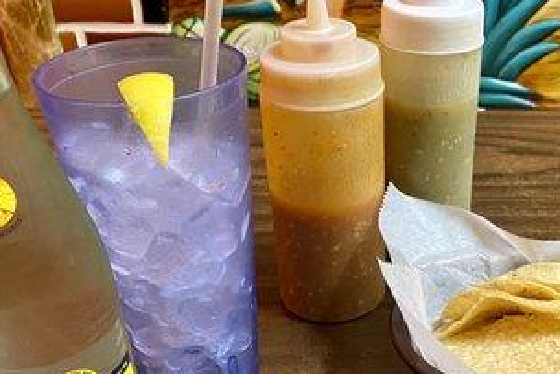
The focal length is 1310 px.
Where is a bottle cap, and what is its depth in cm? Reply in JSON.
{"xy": [319, 63], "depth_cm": 61.8}
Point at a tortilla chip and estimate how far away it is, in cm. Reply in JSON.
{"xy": [522, 349], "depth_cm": 60.7}
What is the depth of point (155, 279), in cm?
57.3
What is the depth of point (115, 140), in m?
0.543
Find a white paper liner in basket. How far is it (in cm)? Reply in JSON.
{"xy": [494, 251], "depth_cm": 69.8}
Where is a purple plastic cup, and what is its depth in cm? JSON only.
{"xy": [166, 214], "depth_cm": 56.0}
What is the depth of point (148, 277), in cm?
57.2
